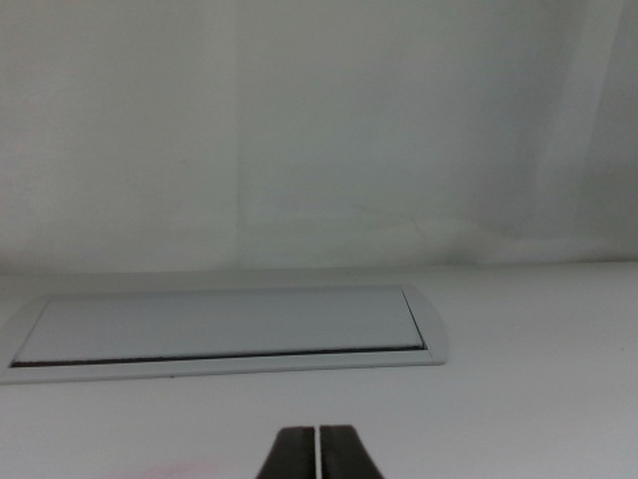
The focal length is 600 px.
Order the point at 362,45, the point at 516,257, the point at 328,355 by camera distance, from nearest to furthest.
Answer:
the point at 328,355 → the point at 362,45 → the point at 516,257

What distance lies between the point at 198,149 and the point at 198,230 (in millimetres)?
79

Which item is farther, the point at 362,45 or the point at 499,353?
the point at 362,45

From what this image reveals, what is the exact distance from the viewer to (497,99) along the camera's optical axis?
53.4cm

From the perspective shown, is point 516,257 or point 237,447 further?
point 516,257

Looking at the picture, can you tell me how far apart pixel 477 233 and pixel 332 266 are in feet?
0.486

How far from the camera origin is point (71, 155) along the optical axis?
1.725 ft

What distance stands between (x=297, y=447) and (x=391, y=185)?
48.7 centimetres

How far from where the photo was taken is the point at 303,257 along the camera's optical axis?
590mm

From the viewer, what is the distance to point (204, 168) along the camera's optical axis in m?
0.537

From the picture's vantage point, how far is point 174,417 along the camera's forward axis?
395 millimetres

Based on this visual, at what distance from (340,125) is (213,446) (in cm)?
29.0

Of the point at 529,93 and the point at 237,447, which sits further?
the point at 529,93

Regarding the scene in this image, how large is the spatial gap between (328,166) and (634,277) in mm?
317

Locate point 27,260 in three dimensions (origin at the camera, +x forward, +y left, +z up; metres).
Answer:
(0.572, 0.271, -0.019)

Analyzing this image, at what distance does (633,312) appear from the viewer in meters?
0.521

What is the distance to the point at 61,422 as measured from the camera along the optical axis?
389 millimetres

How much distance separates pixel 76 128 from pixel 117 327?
0.564 feet

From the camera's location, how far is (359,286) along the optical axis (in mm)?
557

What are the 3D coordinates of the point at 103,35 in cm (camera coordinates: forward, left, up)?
(48.2, 17.0, 16.1)

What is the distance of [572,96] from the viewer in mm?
537

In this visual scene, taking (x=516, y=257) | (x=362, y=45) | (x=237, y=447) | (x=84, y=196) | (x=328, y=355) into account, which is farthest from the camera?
(x=516, y=257)

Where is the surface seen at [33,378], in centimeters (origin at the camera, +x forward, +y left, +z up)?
(42.4, 19.6, -9.6)
